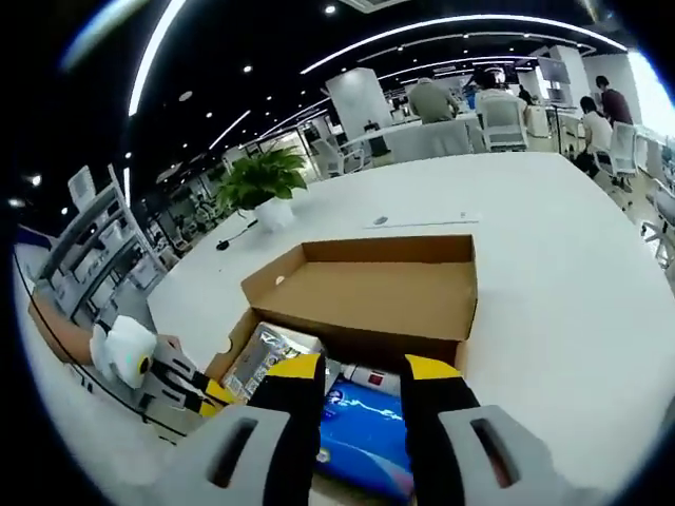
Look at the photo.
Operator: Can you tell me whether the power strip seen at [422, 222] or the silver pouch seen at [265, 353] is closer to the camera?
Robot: the silver pouch
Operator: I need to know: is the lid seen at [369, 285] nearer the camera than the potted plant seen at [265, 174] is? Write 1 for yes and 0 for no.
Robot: 1
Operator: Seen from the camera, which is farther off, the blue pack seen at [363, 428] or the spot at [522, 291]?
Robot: the spot at [522, 291]
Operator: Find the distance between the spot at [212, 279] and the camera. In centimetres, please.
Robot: 71.3 cm
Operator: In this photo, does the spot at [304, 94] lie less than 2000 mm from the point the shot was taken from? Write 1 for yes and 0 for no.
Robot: 0
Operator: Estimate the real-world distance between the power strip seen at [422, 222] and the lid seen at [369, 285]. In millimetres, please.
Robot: 280 mm
